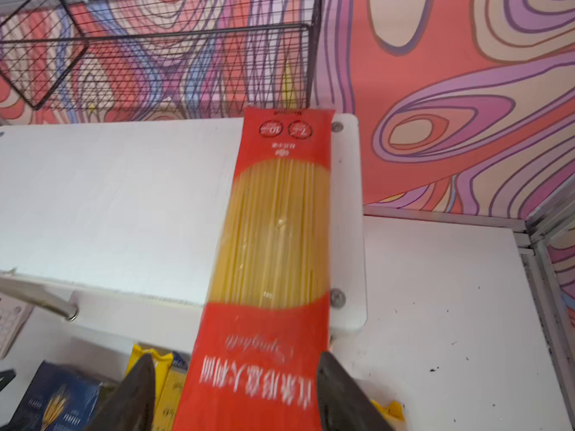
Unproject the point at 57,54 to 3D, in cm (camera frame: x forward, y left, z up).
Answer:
(45.5, 43.5, 28.7)

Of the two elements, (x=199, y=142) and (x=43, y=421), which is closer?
(x=199, y=142)

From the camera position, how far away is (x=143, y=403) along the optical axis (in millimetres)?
75

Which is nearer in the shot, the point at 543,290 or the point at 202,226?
the point at 202,226

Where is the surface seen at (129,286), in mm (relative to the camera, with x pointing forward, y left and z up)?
(216, 130, -55)

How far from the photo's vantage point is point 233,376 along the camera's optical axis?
156mm

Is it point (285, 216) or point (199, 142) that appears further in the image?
point (199, 142)

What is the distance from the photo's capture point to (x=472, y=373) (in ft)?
1.662

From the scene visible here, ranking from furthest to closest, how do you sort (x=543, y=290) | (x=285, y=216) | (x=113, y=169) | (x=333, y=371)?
1. (x=543, y=290)
2. (x=113, y=169)
3. (x=285, y=216)
4. (x=333, y=371)

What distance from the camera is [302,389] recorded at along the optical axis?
15.6 centimetres

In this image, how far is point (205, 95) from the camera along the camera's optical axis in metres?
0.505

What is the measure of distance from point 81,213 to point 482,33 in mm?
513

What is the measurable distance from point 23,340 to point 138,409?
28.44 inches

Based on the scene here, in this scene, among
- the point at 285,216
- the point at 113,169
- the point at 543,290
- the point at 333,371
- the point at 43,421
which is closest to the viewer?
the point at 333,371

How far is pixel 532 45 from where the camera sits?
41.1cm

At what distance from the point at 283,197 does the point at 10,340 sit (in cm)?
70.2

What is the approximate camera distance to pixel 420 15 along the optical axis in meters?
0.389

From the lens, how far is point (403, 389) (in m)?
0.493

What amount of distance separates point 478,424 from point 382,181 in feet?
1.237

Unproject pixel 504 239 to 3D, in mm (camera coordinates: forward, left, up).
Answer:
(618, -386, -39)

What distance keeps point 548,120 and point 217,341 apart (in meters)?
0.555

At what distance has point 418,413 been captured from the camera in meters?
0.477

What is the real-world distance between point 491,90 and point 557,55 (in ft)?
0.210
